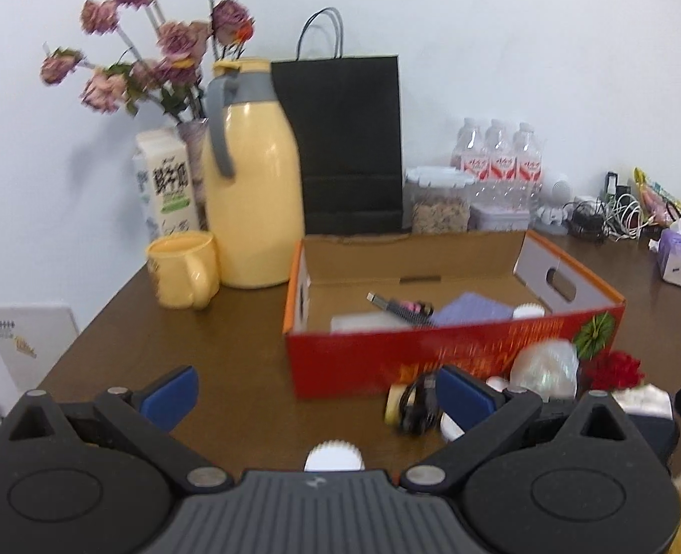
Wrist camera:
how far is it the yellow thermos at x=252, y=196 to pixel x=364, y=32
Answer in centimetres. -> 41.8
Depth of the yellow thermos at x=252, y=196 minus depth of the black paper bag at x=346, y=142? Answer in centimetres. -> -11.9
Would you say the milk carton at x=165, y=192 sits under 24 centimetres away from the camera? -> no
